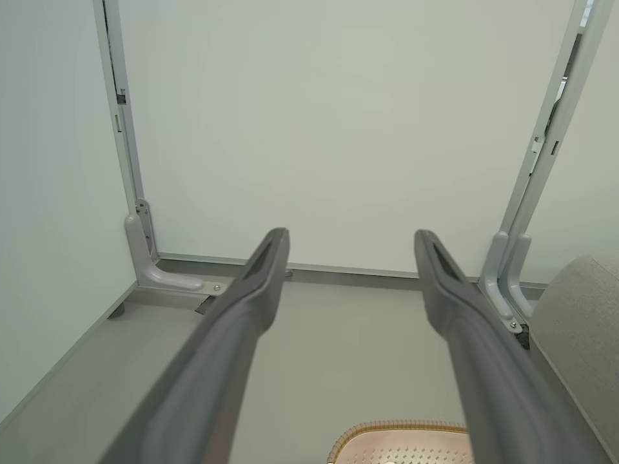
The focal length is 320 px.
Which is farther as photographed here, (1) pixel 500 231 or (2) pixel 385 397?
(1) pixel 500 231

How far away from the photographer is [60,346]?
592 mm

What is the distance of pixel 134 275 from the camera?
78.5 cm

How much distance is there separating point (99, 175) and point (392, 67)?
0.627 meters

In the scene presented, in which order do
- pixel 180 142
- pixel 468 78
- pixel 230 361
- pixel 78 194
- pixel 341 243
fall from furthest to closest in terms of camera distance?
1. pixel 341 243
2. pixel 180 142
3. pixel 468 78
4. pixel 78 194
5. pixel 230 361

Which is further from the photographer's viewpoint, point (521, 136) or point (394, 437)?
point (521, 136)

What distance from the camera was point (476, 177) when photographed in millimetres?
752

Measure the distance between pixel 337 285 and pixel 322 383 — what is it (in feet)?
1.081

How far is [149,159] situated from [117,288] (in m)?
0.306

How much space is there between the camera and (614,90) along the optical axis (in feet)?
2.067

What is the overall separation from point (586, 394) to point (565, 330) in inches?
4.38

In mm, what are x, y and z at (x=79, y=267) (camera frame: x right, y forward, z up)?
(-418, 612, -65)

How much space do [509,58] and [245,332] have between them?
0.817 m

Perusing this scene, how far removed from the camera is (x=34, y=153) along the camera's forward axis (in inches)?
19.11

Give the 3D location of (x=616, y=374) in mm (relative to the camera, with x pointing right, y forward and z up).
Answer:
(473, 431, -223)

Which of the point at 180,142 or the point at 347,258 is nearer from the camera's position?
the point at 180,142

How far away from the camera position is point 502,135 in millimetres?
701

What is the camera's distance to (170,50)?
67.2 cm

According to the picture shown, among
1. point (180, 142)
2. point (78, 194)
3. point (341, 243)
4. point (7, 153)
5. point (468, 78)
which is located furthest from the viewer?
point (341, 243)

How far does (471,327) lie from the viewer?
0.068m

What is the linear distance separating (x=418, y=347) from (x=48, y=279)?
0.749m

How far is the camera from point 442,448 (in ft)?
1.485

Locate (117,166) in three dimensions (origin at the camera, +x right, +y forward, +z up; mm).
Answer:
(-389, 672, 134)
